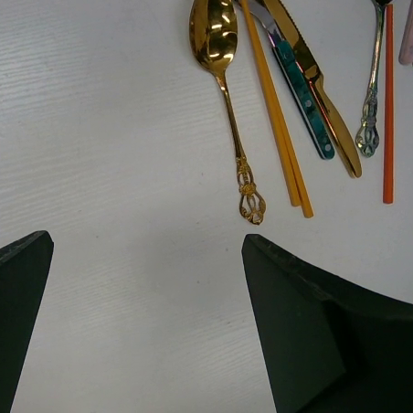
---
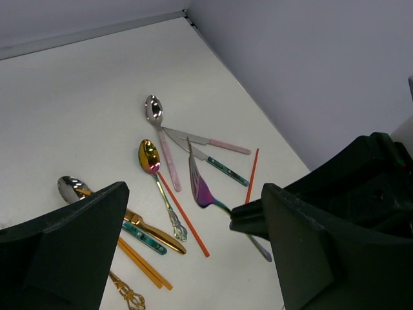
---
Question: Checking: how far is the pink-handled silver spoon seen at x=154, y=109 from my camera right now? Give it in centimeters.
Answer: Estimated at 52.2 cm.

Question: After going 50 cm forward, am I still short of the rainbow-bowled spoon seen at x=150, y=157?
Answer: Nope

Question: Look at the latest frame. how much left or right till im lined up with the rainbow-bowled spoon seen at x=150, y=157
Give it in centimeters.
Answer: Just about 9.6 cm left.

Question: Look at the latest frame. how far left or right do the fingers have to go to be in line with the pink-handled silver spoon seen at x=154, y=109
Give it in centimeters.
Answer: It's 10.0 cm left.

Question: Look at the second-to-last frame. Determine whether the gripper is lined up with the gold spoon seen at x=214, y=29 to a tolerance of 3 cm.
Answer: Nope

